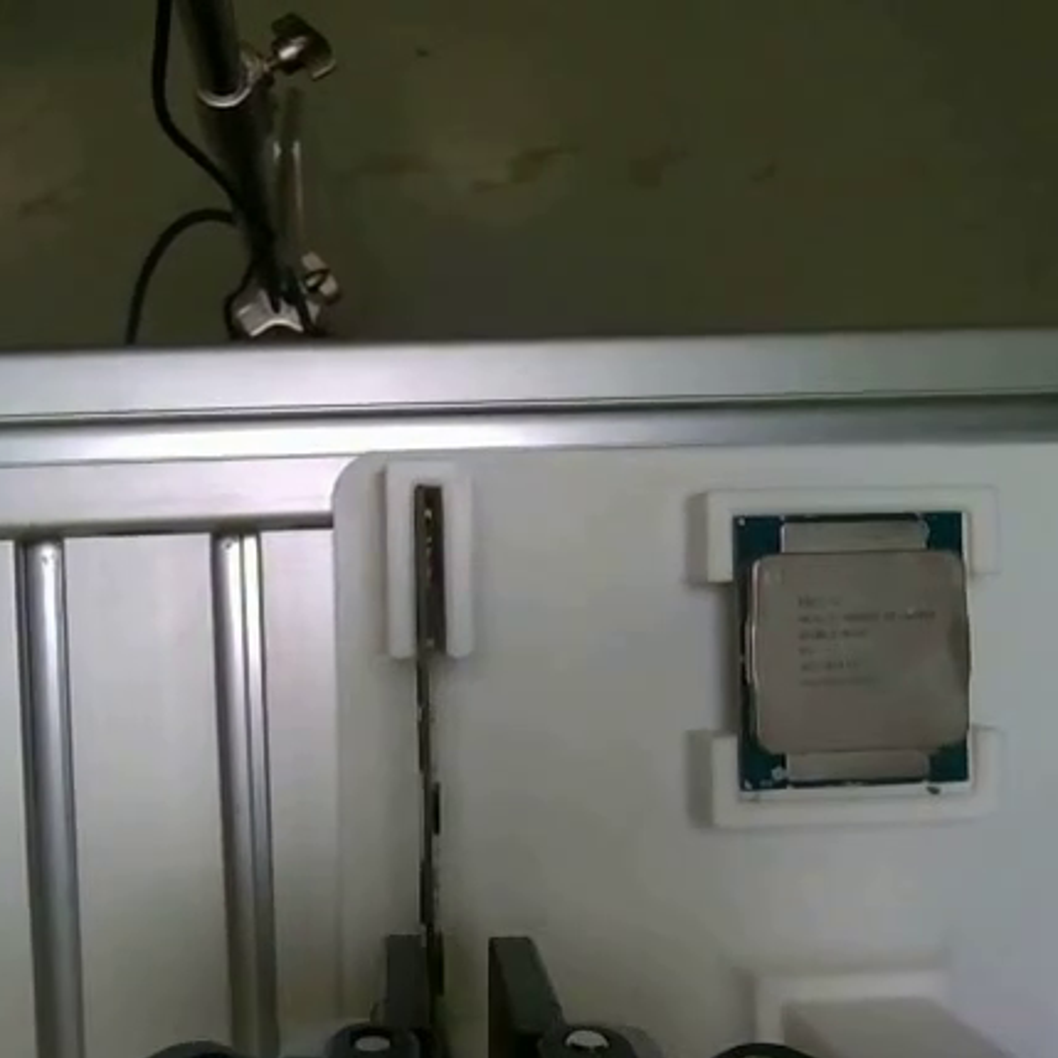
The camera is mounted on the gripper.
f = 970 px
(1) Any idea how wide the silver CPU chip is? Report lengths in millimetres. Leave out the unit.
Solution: 42
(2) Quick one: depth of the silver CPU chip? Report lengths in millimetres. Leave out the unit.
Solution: 182
